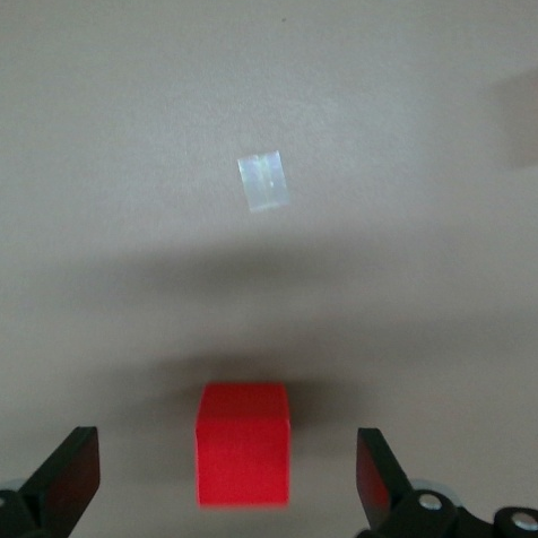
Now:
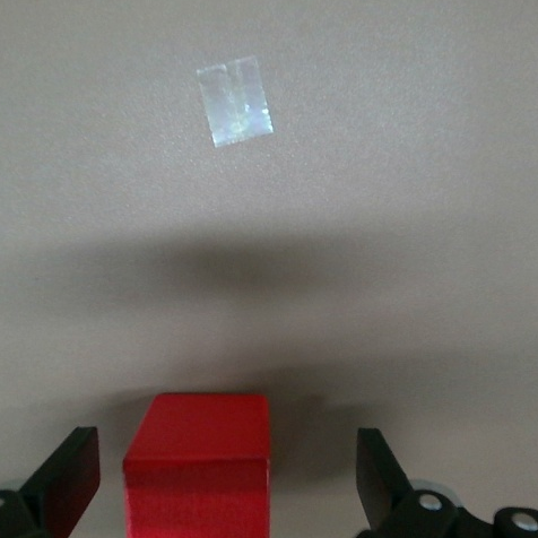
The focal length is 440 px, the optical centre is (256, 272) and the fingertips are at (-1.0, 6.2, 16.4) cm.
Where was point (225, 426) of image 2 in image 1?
[258, 407]
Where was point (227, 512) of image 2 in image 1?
[262, 464]
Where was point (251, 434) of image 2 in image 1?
[276, 409]
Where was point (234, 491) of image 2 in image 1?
[266, 450]
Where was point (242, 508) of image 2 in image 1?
[271, 460]
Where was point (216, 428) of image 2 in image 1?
[252, 408]
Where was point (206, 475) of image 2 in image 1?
[247, 438]
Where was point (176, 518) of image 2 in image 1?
[228, 470]
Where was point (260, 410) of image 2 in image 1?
[281, 395]
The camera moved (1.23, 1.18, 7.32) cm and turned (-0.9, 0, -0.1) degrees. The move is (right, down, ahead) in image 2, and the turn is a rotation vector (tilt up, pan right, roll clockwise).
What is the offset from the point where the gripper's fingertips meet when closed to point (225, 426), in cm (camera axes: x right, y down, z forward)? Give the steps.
In image 1: (258, 407)
Lens distortion: small
With the camera's turn undone = (258, 407) rotated by (0.9, 0, 0.1) degrees = (258, 399)
Parallax in x = 258 − 225 = 33 px
Pixels from centre = 258 − 256 = 2 px
Depth = (focal length × move right − pixels from centre × move ahead) / parallax = (440 × 1.23 − 2 × 7.32) / 33 = (541.2 − 14.64) / 33 = 526.56 / 33 = 16.0 cm
Right of the camera = (x − centre x) × depth / focal length = (225 − 256) × 16.0 / 440 = -1.1 cm
Down from the camera = (y − centre y) × depth / focal length = (426 − 272) × 16.0 / 440 = 5.6 cm
From the fingertips = (right, down, depth) − fingertips = (-1.1, 5.6, 16.0) − (-1.0, 6.2, 16.4) = (-0.1, -0.6, -0.4) cm
Is that point where the fingertips would close? yes
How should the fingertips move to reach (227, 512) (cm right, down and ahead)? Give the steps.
In image 1: (262, 464)
Lens distortion: small
With the camera's turn undone = (262, 464) rotated by (0.9, 0, 0.1) degrees = (262, 456)
Parallax in y = 456 − 512 = -56 px
Pixels from centre = 456 − 272 = 184 px
Depth = (focal length × move down − pixels from centre × move ahead) / parallax = (440 × 1.18 − 184 × 7.32) / (-56) = (519.2 − 1346.88) / (-56) = -827.68 / (-56) = 14.8 cm
Right of the camera = (x − centre x) × depth / focal length = (227 − 256) × 14.8 / 440 = -1.0 cm
Down from the camera = (y − centre y) × depth / focal length = (512 − 272) × 14.8 / 440 = 8.1 cm
From the fingertips = (right, down, depth) − fingertips = (-1.0, 8.1, 14.8) − (-1.0, 6.2, 16.4) = (0.0, 1.9, -1.6) cm
Is that point where the fingertips would close? maybe
